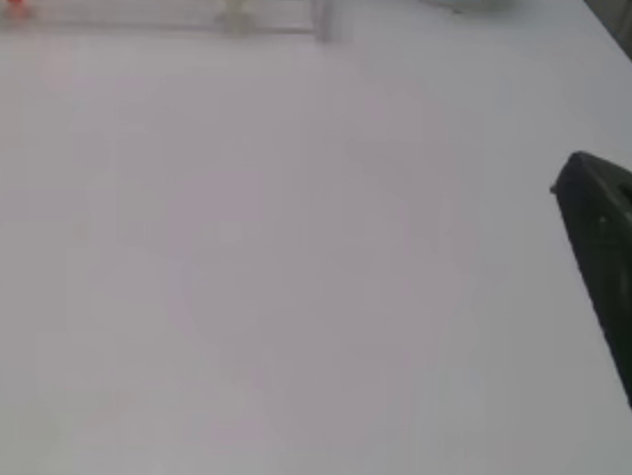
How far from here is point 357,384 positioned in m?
0.295

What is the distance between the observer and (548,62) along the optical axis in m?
0.492

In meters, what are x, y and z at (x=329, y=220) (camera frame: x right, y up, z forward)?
(0.005, 0.008, 0.359)

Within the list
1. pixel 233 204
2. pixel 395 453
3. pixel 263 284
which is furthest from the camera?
pixel 233 204

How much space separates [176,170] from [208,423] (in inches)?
5.76

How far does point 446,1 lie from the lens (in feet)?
1.779

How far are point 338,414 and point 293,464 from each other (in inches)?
1.09

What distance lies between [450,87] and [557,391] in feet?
0.701

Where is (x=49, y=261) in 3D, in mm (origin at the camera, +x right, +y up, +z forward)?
(-119, -11, 319)

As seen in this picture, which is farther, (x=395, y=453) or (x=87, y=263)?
(x=87, y=263)

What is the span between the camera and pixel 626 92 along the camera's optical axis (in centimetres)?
47.4

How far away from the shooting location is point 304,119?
1.368 feet

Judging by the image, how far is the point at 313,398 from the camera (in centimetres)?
28.8

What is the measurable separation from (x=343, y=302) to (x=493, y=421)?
75mm

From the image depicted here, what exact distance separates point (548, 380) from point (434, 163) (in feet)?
0.446

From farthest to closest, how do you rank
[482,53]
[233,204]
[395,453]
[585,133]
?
[482,53] → [585,133] → [233,204] → [395,453]

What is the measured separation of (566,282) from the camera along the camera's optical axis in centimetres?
34.9

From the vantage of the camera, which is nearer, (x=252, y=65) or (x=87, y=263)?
(x=87, y=263)

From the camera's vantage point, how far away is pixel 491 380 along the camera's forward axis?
12.01 inches

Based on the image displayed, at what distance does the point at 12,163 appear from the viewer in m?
0.363

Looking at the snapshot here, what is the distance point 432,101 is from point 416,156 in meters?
0.057

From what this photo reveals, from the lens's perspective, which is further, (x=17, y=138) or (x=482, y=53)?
(x=482, y=53)

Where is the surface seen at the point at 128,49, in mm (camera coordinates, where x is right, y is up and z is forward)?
(-118, 119, 453)
